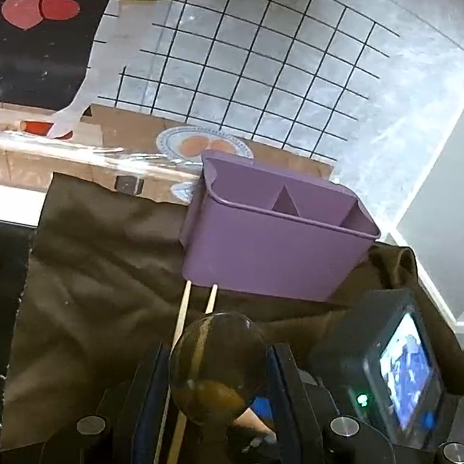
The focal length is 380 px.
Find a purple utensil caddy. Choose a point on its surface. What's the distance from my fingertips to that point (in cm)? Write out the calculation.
Where the fingertips would meet: pixel (215, 352), depth ≈ 13.1 cm
Purple utensil caddy: pixel (261, 228), depth ≈ 34.3 cm
Ahead = object depth - fingertip depth = 34.3 - 13.1 = 21.2 cm
Right of the fingertips ≈ 4.0 cm
Down from the fingertips ≈ -5.6 cm
Total distance = √(ahead² + right² + down²) = √(21.2² + 4.0² + (-5.6)²) = 22.3 cm
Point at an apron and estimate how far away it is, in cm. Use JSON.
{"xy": [35, 3], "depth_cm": 30.0}
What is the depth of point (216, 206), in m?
0.327
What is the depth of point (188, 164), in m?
0.448
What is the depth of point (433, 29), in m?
0.358
